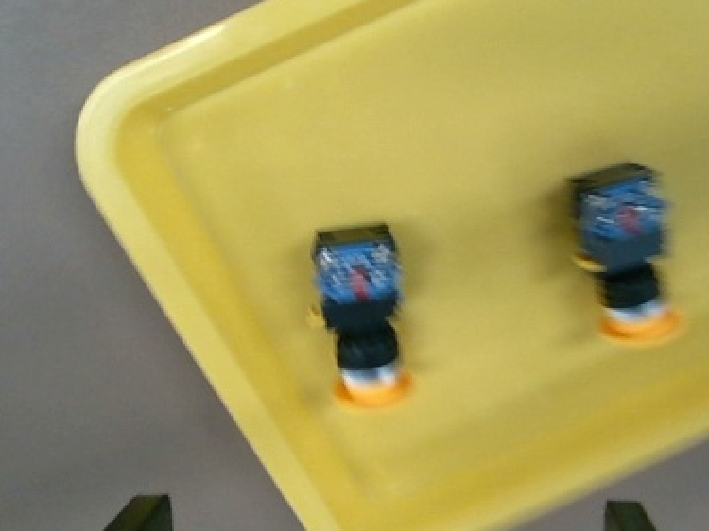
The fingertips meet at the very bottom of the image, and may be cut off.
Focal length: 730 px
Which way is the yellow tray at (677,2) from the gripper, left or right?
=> Right.
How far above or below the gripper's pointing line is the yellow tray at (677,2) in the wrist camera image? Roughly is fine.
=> Up by 15 cm.
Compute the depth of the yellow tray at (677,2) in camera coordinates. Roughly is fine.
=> Approx. 32 cm.
